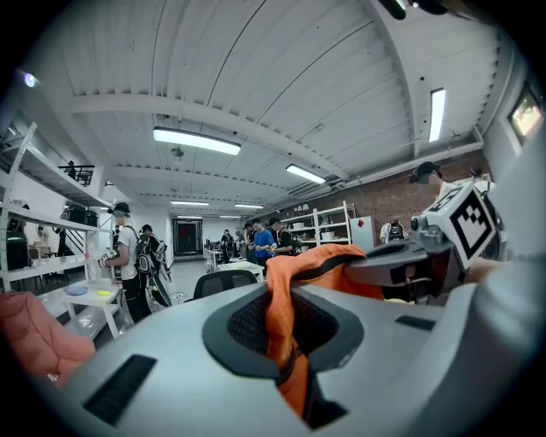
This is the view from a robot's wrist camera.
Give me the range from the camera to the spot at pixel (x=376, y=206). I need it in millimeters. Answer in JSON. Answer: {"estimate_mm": 2976}
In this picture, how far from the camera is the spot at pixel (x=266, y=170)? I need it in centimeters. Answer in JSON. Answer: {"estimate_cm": 316.6}
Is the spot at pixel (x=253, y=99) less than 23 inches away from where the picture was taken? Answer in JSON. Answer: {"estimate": false}
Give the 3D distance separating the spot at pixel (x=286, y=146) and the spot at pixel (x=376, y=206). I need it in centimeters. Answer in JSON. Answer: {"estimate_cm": 289.0}
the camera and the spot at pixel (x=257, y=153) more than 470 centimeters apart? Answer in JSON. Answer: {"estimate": false}
